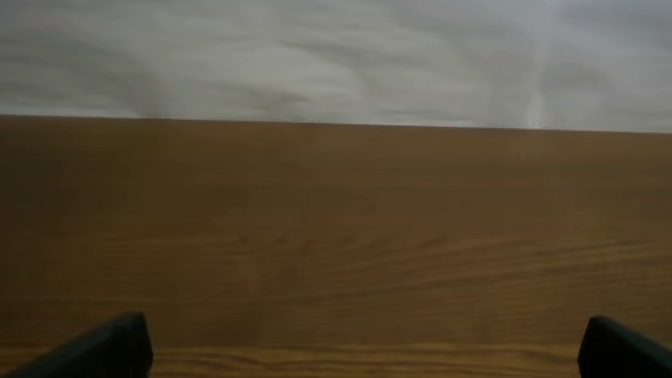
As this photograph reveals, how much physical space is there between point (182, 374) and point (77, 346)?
0.234 meters

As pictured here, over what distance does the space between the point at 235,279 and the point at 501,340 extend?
0.209 m

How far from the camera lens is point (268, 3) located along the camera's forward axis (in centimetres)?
56.3

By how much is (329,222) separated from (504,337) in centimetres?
18.9

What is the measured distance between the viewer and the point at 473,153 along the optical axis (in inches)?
22.31

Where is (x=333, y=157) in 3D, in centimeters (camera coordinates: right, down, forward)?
(-0.2, -3.8, 55.2)

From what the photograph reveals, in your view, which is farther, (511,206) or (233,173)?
(233,173)

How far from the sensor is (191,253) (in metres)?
0.395

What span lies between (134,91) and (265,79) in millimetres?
182

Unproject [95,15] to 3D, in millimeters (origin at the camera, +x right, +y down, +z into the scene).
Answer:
(-304, -220, 576)

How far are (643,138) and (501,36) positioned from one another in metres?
0.265

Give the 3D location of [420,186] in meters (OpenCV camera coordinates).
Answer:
(0.094, -0.002, 0.495)

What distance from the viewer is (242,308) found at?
34.0cm

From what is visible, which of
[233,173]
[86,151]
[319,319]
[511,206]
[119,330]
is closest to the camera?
[119,330]

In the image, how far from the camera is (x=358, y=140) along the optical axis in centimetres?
59.8

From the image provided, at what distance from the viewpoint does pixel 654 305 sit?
34.2 cm

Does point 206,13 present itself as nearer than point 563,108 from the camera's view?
Yes

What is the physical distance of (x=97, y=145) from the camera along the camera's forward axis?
572mm

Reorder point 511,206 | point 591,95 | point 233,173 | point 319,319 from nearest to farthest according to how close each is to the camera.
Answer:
point 319,319 → point 511,206 → point 233,173 → point 591,95

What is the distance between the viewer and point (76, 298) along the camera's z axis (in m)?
0.348

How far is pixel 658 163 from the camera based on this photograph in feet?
1.809

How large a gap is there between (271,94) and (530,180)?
0.359 meters

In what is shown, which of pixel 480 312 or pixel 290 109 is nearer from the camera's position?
pixel 480 312
